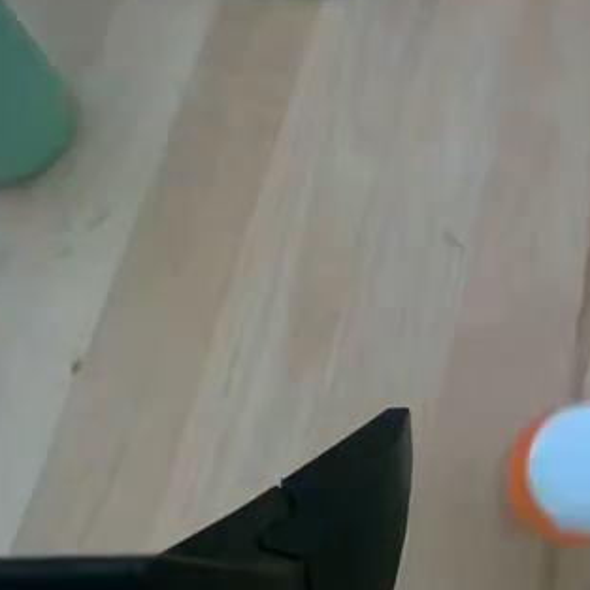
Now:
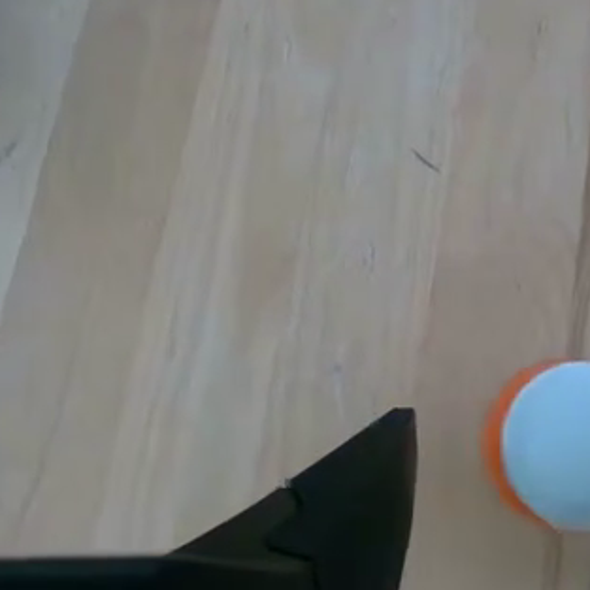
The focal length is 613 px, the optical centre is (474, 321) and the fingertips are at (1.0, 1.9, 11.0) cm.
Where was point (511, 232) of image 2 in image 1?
[523, 302]
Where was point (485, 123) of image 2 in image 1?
[504, 212]
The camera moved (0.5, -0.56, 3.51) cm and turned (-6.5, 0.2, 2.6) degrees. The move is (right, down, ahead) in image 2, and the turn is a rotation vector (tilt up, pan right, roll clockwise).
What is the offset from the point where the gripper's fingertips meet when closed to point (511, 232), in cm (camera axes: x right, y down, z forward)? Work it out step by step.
In image 1: (523, 302)
Lens distortion: small
Corrected for the turn = (523, 302) rotated by (6.5, -0.2, -2.6) degrees = (519, 230)
Parallax in x = 519 - 511 = 8 px, too small to triangulate
Depth by eye: about 20.6 cm
Right of the camera = (x - centre x) * depth / focal length = (511 - 474) * 20.6 / 613 = 1.2 cm
Down from the camera = (y - centre y) * depth / focal length = (232 - 321) * 20.6 / 613 = -3.0 cm
From the fingertips = (right, down, depth) - fingertips = (1.2, -3.0, 20.6) - (1.0, 1.9, 11.0) = (0.2, -4.9, 9.6) cm
Would the fingertips close on that exact spot? no
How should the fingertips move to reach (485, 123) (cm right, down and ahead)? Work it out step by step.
In image 1: (504, 212)
Lens distortion: small, but the parallax is too slight for a reliable depth
Depth by eye: about 21.4 cm
Right of the camera = (x - centre x) * depth / focal length = (485 - 474) * 21.4 / 613 = 0.4 cm
Down from the camera = (y - centre y) * depth / focal length = (123 - 321) * 21.4 / 613 = -6.9 cm
From the fingertips = (right, down, depth) - fingertips = (0.4, -6.9, 21.4) - (1.0, 1.9, 11.0) = (-0.6, -8.8, 10.4) cm
Would the fingertips close on that exact spot? no
